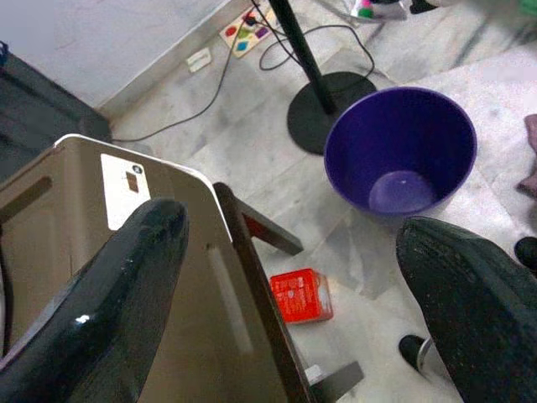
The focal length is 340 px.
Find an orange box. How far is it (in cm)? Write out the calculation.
Position in the image: (300, 293)
Edges: (296, 270), (306, 321)
Size in the image = √((306 − 296)² + (321 − 270)²) = 52 px
Real size ≈ 11.3 cm
Distance from the camera = focal length × real size ÷ size in the image = 340 × 11.3 ÷ 52 = 73.9 cm
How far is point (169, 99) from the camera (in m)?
1.365
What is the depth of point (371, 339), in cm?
79.2
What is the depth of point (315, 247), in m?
0.920
